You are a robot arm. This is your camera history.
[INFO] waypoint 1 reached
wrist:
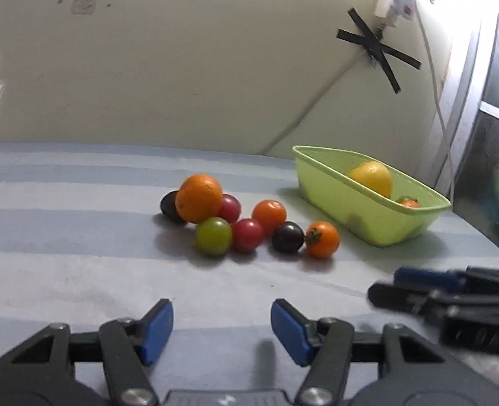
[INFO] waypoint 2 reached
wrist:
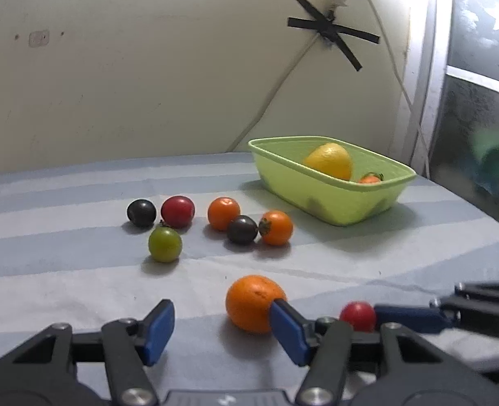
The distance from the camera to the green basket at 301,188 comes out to 309 mm.
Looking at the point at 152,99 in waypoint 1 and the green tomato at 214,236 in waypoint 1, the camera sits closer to the green tomato at 214,236 in waypoint 1.
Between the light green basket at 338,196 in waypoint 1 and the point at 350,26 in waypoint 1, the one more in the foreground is the light green basket at 338,196 in waypoint 1.
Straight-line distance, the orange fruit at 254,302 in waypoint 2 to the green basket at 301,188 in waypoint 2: 175 mm.
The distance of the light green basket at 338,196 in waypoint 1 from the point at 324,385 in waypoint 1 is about 253 mm.
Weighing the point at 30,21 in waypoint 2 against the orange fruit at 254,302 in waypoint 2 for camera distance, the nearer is the orange fruit at 254,302 in waypoint 2.
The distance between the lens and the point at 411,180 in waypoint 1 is 380 mm.
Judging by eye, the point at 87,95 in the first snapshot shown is 387 mm from the camera.
